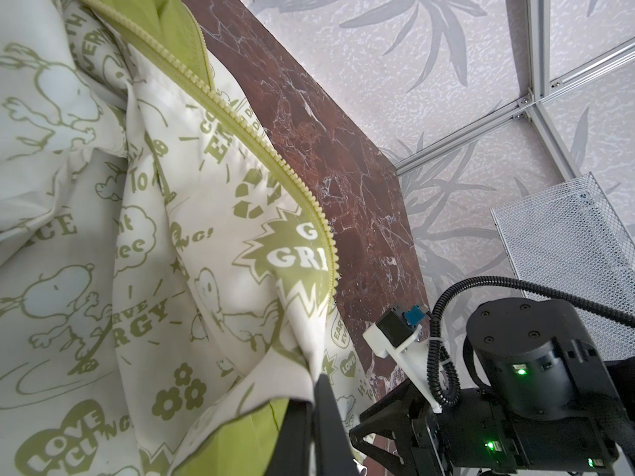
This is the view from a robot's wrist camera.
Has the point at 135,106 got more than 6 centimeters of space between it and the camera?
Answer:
yes
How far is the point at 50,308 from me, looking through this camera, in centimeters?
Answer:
roughly 12.6 centimeters
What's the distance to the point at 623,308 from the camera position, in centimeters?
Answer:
roughly 51.9 centimeters
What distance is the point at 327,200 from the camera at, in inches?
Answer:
roughly 17.4 inches
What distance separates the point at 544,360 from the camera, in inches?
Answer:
roughly 6.8 inches
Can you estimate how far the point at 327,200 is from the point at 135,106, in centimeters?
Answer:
roughly 31.9 centimeters
